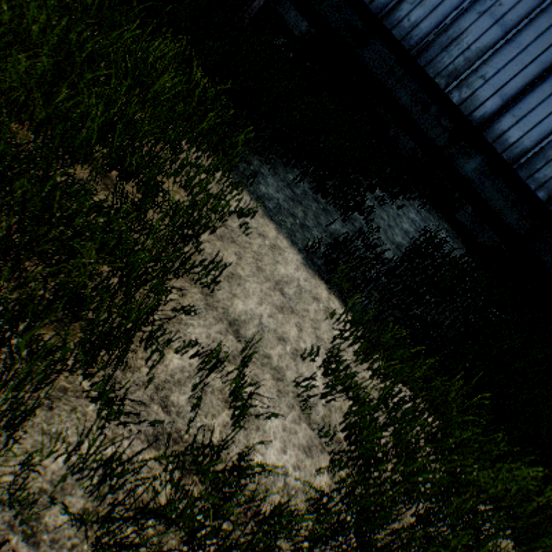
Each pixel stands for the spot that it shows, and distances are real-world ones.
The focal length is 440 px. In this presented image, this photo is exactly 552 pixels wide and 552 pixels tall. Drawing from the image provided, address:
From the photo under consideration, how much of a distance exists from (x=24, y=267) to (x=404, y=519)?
12.4 ft

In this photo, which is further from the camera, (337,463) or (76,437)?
(337,463)

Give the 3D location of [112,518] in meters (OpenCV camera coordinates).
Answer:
(-0.81, 1.19, 2.45)

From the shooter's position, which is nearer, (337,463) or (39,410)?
(39,410)

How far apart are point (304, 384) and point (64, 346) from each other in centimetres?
236

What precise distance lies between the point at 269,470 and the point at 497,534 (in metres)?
2.82

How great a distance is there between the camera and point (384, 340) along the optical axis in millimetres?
5373

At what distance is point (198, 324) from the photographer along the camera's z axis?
3.87 meters

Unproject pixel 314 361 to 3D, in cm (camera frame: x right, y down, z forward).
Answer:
(40, 83, 455)

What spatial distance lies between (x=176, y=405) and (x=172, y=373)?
0.77ft

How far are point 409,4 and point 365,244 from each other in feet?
29.1

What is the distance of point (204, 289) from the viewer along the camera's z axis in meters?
4.15

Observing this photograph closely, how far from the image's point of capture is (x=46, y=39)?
3791 mm

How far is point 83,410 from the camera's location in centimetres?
288

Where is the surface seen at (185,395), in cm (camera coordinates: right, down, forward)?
(-65, 85, 340)

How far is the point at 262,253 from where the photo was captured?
16.7 feet

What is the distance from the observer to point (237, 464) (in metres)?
3.17

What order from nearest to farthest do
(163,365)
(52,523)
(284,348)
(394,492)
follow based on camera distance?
(52,523) → (163,365) → (394,492) → (284,348)

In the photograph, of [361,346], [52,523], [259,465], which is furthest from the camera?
[361,346]

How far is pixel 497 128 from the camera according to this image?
11735 mm

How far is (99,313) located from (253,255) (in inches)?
90.3

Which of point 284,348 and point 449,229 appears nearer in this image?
point 284,348

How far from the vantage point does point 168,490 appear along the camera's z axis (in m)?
2.96
